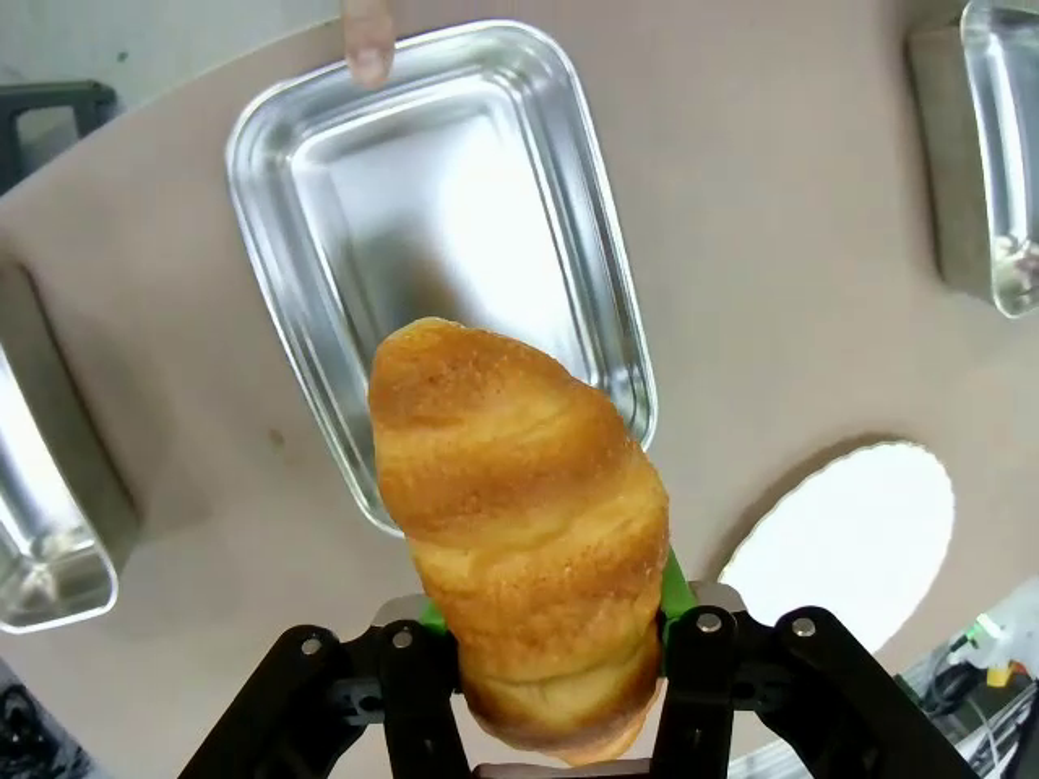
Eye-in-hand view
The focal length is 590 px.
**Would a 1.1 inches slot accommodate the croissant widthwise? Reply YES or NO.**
NO

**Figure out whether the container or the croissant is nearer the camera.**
In the comparison between the croissant and the container, the closer to the camera is the croissant.

